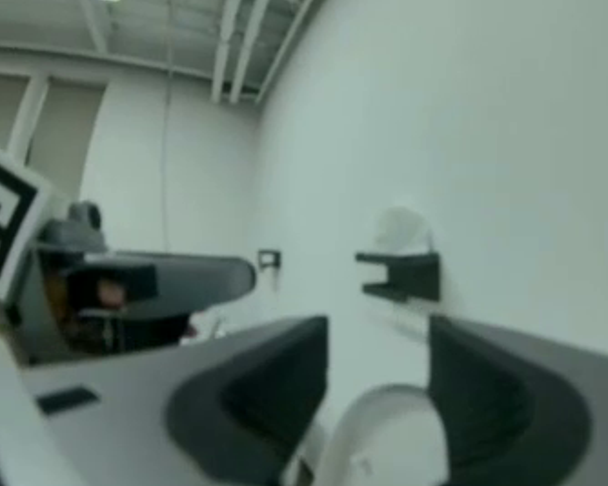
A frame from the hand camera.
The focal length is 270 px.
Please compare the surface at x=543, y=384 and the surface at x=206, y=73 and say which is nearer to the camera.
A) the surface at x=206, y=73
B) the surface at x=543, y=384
B) the surface at x=543, y=384
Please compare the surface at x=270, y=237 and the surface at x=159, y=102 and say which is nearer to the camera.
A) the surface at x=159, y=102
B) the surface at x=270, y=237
B) the surface at x=270, y=237
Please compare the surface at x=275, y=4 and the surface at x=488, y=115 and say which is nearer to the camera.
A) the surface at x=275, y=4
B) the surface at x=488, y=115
B) the surface at x=488, y=115
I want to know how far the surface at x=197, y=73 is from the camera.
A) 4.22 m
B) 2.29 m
B) 2.29 m
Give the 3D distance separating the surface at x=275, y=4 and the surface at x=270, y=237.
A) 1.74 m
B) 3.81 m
A) 1.74 m
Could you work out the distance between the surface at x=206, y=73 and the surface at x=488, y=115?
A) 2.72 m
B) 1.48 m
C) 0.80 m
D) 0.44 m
A) 2.72 m
